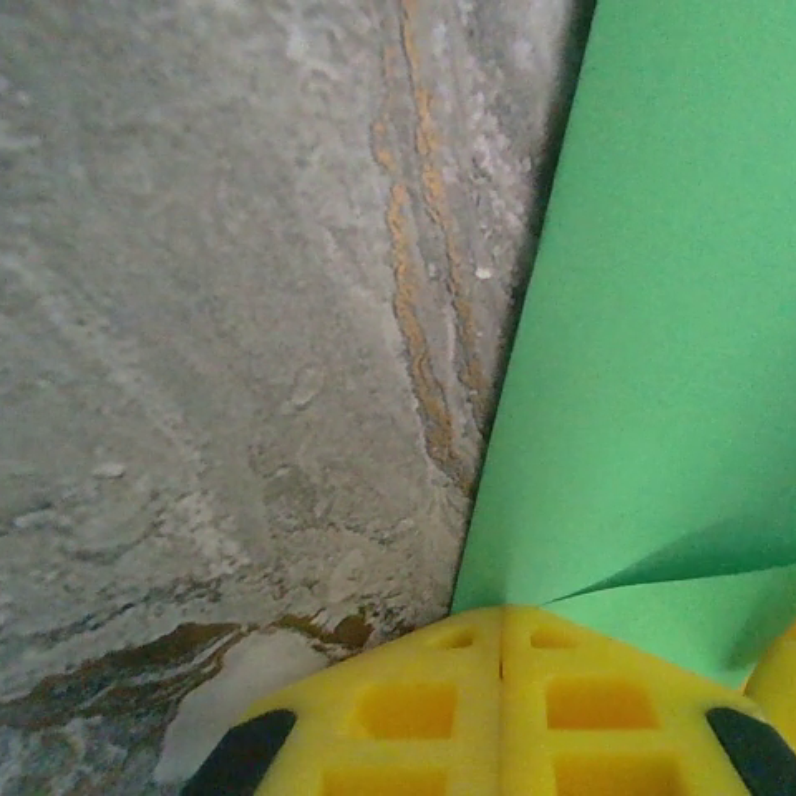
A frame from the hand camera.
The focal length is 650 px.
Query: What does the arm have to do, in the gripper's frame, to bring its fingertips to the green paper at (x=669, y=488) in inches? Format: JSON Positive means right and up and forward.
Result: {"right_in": 1.1, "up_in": 0.5, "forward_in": 0.9}
